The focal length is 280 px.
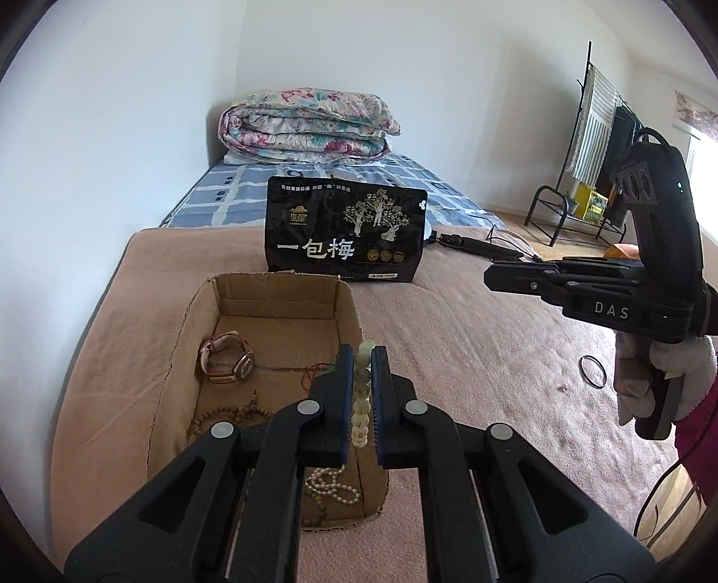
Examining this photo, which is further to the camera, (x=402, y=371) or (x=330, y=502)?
(x=402, y=371)

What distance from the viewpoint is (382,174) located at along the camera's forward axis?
1.056m

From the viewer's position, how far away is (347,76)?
48.32 inches

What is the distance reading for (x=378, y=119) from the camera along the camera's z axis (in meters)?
0.970

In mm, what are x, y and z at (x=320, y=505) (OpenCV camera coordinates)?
(-32, 180, 168)

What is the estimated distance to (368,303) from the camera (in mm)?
395

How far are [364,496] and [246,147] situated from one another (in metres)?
1.107

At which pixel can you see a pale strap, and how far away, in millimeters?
(226, 361), 269 millimeters

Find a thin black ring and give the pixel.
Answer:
[593,369]

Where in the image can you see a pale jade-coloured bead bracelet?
[361,403]

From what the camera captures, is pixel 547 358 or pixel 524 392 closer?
pixel 524 392

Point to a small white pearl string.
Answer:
[332,484]

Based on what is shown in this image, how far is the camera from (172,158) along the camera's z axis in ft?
1.826

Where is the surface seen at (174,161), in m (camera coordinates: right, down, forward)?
(-0.506, -0.332, 0.576)

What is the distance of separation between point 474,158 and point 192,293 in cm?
194.8

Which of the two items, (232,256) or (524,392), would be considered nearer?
(524,392)

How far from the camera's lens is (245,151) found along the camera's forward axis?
92.4 cm

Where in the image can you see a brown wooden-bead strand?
(224, 417)

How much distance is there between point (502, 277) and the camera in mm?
172

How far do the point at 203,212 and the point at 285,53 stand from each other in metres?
1.147

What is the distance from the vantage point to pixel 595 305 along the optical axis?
0.102 meters

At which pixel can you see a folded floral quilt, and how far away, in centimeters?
(305, 128), 96.0 centimeters

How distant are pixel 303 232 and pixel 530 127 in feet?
7.125
